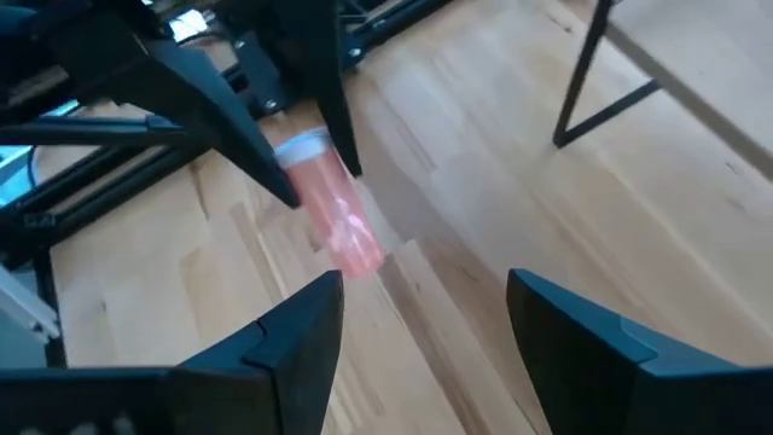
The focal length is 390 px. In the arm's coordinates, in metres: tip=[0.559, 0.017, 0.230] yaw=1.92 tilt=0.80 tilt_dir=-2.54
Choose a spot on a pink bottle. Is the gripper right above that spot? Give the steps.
Pink bottle: at (307, 156)
Where the gripper would land: (479, 350)
Offset right in the picture ≈ -0.055 m
Offset up in the picture ≈ 0.064 m
Picture right, in the arm's axes = (cos(yaw), sin(yaw)) = (cos(1.92), sin(1.92)) = (-0.342, 0.940)
Picture up, in the arm's axes = (-sin(yaw), cos(yaw)) = (-0.940, -0.342)
Move = offset right * picture right + offset up * picture up = -0.055 * (-0.342, 0.940) + 0.064 * (-0.940, -0.342) = (-0.041, -0.074) m
Target = tip + move = (0.559, 0.017) + (-0.041, -0.074) = (0.518, -0.057) m
Distance to move = sqrt((-0.041)^2 + (-0.074)^2) = 0.085 m
Lined up (within 0.02 m)? 0.085 >= 0.02, so no
